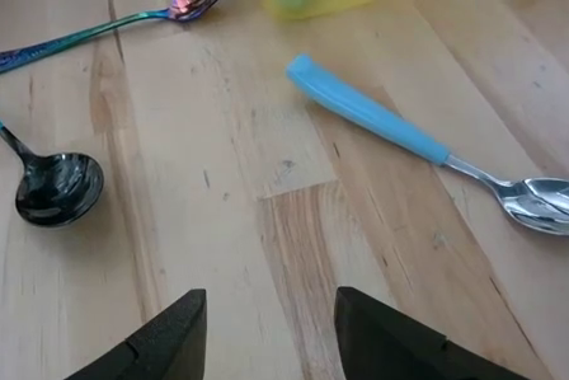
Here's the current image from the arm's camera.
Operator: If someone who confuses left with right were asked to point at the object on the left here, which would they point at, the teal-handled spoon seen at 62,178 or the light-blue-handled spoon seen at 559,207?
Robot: the light-blue-handled spoon
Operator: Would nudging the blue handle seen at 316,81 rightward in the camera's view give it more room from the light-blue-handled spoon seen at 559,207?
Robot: no
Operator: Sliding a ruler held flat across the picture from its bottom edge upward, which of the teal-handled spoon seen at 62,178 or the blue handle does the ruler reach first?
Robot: the teal-handled spoon
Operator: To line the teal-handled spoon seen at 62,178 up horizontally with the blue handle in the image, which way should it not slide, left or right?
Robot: left
